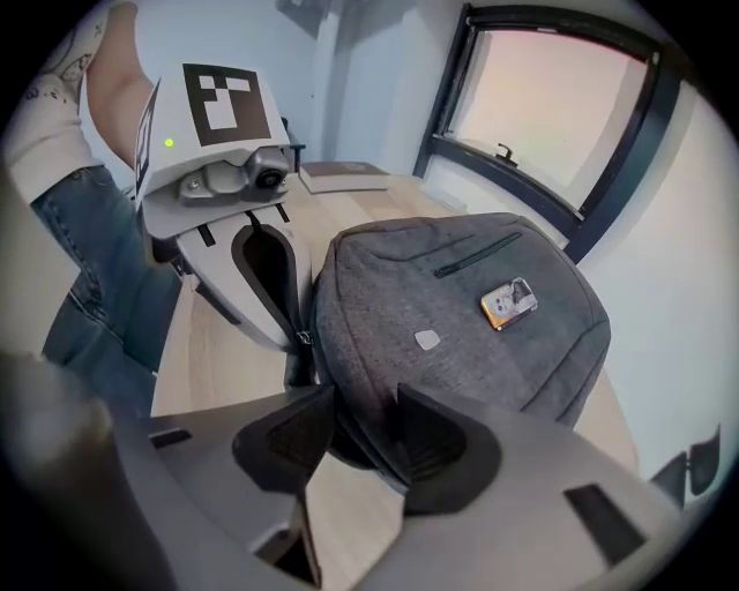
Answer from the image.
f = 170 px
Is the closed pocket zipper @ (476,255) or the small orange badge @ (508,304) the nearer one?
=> the small orange badge
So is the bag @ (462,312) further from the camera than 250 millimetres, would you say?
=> no
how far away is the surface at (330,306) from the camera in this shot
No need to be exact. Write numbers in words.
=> one hundred twenty-four millimetres
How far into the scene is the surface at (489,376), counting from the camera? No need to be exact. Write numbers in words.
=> one hundred twenty-nine millimetres
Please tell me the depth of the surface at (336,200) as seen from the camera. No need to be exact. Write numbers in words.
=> three hundred fifty-seven millimetres
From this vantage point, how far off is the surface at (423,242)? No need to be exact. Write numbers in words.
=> two hundred twenty millimetres
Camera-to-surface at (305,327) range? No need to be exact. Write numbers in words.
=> one hundred twenty-two millimetres
